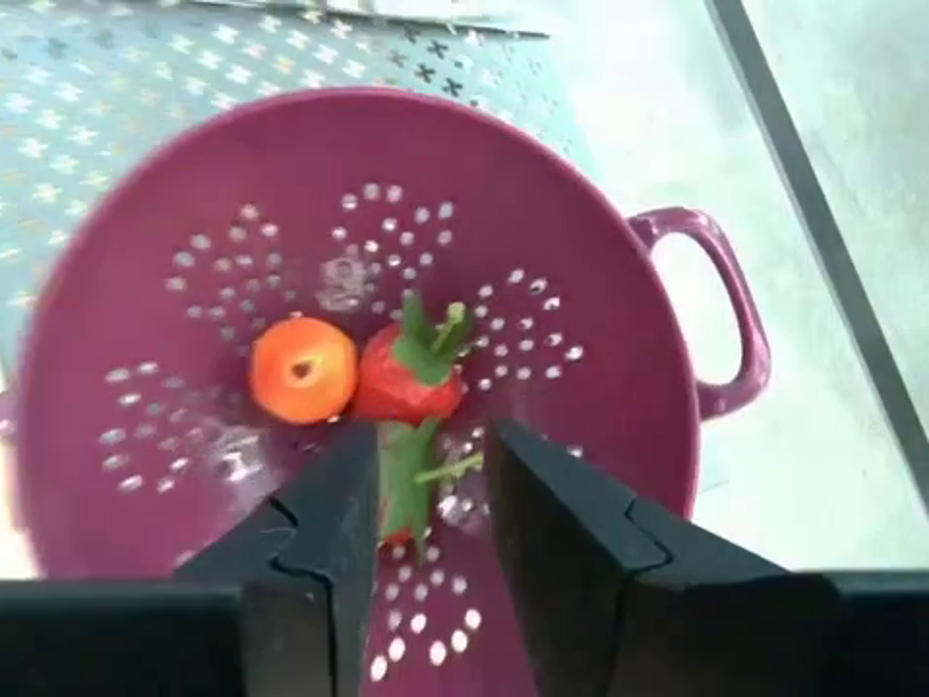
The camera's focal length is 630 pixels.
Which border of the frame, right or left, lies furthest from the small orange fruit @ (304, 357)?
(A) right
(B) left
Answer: (A) right
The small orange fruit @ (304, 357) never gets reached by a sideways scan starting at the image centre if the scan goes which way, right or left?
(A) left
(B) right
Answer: (B) right
